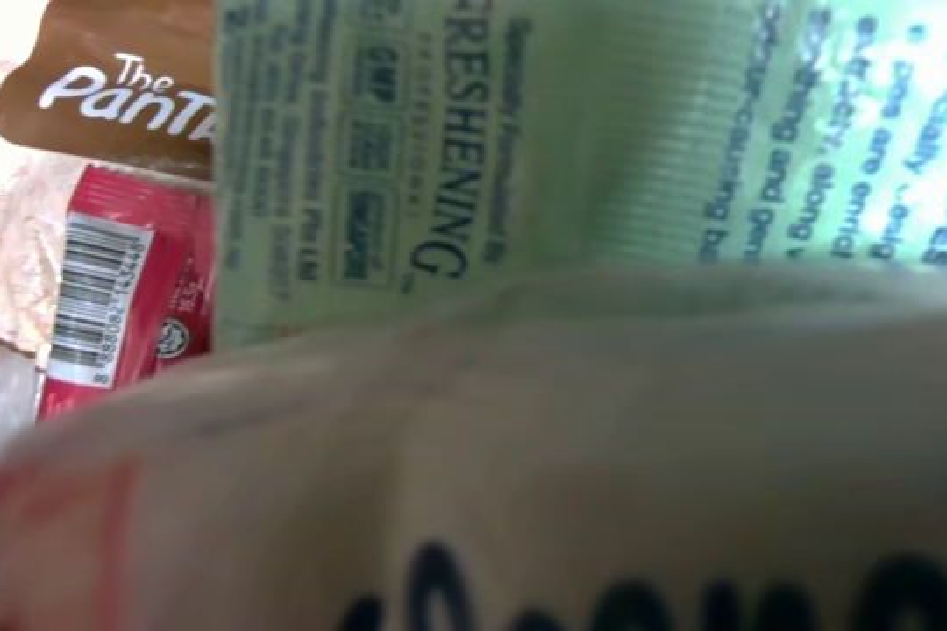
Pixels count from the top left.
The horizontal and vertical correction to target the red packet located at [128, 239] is 0.08 m left and 0.04 m up.
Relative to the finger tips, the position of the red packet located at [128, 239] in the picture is higher.
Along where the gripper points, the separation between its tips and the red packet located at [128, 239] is 0.04 m.
